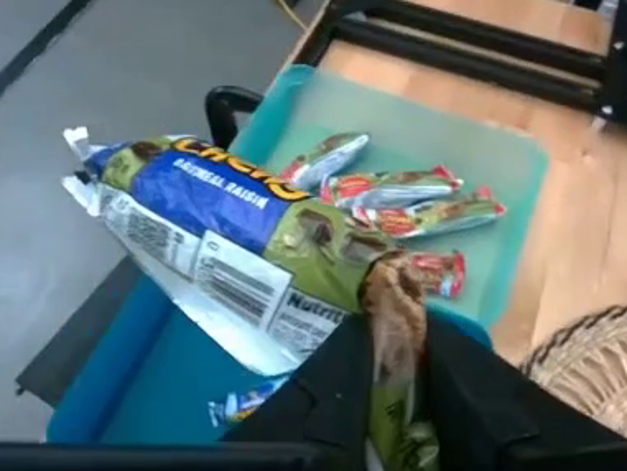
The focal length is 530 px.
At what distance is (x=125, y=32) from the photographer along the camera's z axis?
1.912 m

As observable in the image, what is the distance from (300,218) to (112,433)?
0.352 meters

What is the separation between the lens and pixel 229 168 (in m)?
0.131

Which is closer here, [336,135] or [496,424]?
[496,424]

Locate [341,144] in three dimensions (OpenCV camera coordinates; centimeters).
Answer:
(2.7, -8.5, 49.9)

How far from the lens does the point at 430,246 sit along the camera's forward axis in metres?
0.462

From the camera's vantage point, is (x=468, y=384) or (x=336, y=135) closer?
(x=468, y=384)

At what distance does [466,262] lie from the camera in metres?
0.459

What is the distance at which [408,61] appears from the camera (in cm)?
59.3

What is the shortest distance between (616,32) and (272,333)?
0.637m

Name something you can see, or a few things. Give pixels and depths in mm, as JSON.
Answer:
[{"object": "granola bar", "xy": [234, 237], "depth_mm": 117}, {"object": "blue bin", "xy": [116, 371], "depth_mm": 396}, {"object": "teal bin", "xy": [494, 188], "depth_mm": 476}]

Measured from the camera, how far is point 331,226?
0.364 ft

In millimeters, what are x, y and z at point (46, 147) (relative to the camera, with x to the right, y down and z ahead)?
(-806, -266, 1642)

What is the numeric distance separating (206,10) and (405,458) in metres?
2.107

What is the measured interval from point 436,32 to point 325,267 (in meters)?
0.575

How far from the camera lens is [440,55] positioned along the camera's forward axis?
22.91 inches

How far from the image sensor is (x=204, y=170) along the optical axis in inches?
5.18

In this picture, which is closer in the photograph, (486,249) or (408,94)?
(486,249)
